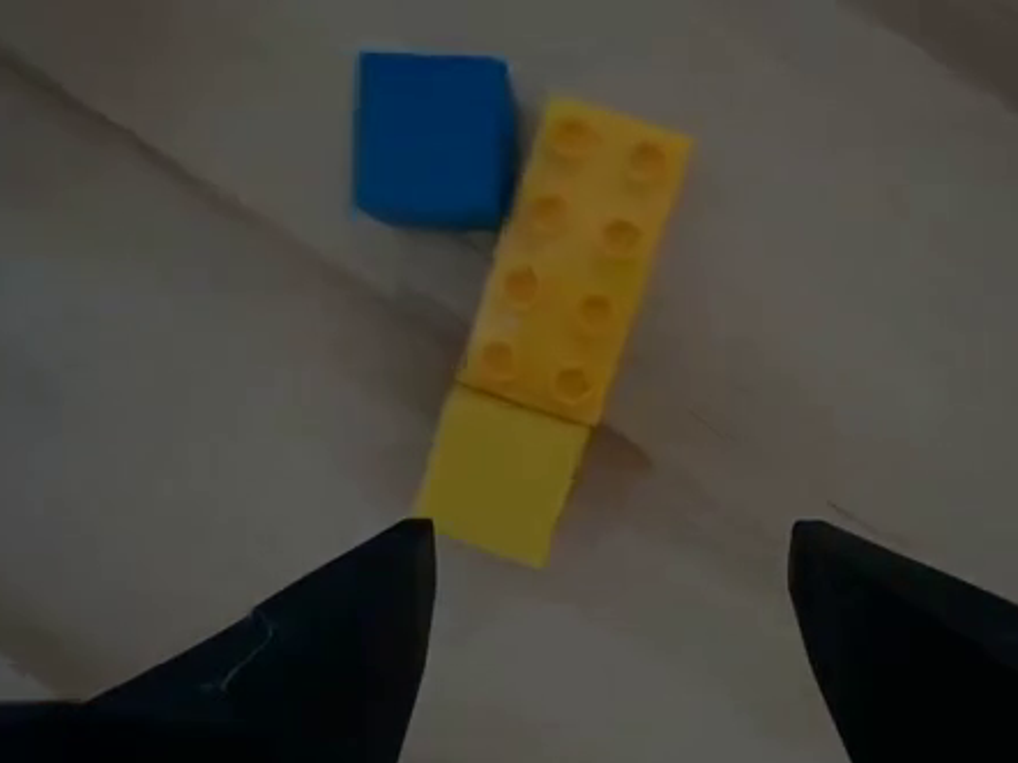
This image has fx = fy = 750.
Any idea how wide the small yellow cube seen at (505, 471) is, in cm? About 3.1 centimetres
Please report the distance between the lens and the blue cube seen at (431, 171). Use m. About 0.148 metres
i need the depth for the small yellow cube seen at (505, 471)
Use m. About 0.156 metres
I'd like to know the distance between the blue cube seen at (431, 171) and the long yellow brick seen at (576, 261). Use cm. About 3.5 centimetres
